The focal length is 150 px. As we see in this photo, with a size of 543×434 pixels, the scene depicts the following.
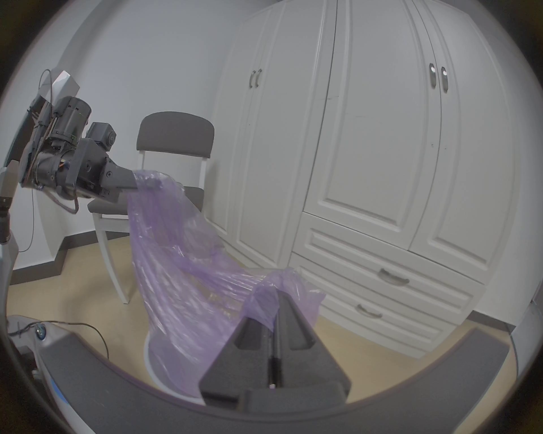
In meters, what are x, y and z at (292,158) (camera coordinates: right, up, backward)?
(0.083, 0.234, -0.556)

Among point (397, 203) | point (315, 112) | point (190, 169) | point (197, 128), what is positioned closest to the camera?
point (397, 203)

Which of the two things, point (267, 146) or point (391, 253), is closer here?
point (391, 253)

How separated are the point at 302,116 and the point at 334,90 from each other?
0.521 ft

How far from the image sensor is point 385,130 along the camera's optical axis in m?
0.343

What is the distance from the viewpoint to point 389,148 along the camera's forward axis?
349 millimetres

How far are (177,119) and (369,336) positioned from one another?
1.327m

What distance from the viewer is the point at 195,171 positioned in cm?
108.3

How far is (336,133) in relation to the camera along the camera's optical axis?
1.436 feet

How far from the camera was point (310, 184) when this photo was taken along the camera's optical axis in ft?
1.736

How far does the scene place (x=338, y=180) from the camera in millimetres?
467

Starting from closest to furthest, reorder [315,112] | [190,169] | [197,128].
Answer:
1. [315,112]
2. [197,128]
3. [190,169]

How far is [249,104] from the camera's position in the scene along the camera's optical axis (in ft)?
2.094

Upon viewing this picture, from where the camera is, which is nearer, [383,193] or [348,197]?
[383,193]

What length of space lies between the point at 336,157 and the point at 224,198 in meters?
0.664

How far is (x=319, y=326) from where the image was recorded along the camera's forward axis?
0.538 metres

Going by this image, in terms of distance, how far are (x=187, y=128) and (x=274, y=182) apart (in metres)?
0.502

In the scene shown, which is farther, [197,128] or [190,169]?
[190,169]

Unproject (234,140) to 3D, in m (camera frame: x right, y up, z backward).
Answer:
(-0.203, 0.427, -0.738)

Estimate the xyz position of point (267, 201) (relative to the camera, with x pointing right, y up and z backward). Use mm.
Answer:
(-19, 77, -667)

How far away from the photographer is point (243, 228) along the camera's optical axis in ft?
2.633

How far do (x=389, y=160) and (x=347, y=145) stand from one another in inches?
5.71

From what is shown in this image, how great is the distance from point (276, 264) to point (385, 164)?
60.8cm
